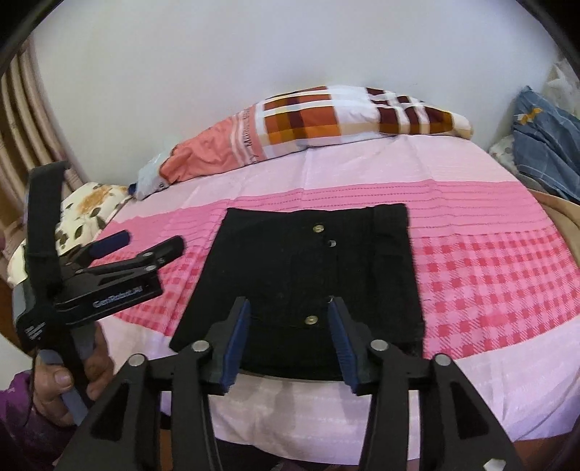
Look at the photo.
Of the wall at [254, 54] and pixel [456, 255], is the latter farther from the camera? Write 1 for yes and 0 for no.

0

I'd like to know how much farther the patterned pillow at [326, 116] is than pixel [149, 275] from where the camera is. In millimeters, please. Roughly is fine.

About 285 mm.

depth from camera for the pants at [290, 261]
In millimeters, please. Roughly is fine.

Estimated at 228 mm.

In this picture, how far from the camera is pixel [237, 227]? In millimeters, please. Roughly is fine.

Roughly 293 mm from the viewpoint.

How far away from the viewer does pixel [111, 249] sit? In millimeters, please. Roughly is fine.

Approximately 171 mm.

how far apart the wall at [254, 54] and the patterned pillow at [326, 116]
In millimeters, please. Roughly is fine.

Best guess: 292 mm.

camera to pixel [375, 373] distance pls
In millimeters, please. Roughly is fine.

Looks like 63 mm.

